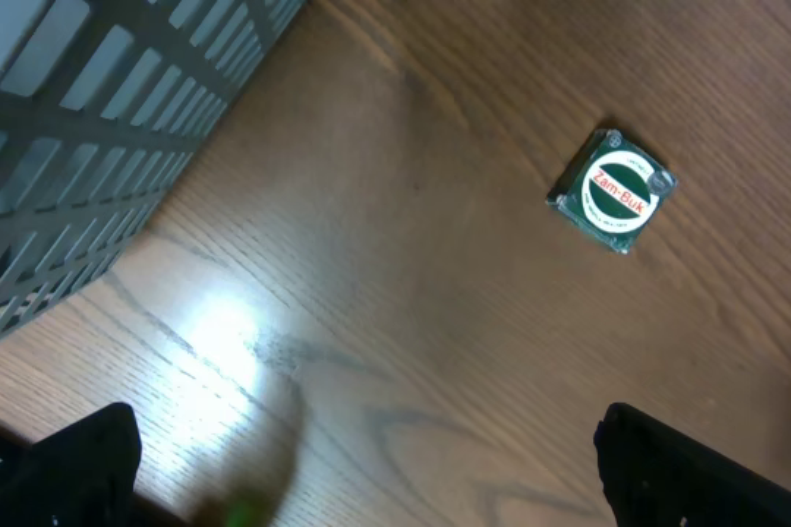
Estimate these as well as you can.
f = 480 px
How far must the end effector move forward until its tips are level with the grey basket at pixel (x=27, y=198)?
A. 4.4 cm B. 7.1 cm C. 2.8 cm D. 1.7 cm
B. 7.1 cm
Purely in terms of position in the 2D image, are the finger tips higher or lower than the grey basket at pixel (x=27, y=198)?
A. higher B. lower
B. lower
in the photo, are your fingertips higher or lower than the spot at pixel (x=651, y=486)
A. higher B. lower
A. higher
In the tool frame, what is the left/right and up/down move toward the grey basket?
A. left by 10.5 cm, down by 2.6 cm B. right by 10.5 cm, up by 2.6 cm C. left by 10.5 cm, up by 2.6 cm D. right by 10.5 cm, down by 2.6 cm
C. left by 10.5 cm, up by 2.6 cm
